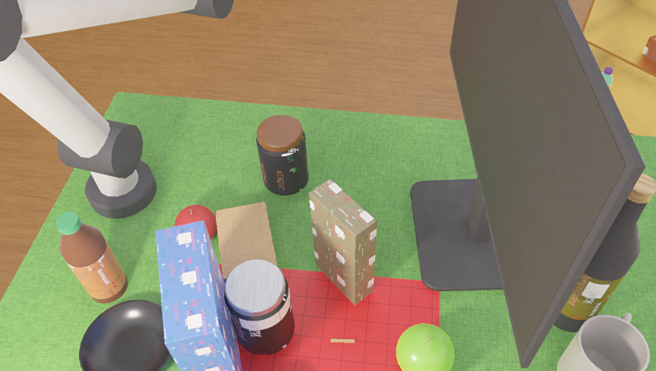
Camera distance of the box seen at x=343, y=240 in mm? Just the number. 807
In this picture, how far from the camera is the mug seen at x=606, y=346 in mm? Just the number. 829
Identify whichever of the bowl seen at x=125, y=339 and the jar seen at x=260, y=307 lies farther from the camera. bowl
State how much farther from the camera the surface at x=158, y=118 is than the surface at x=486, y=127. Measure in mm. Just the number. 378
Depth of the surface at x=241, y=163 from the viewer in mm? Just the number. 1109
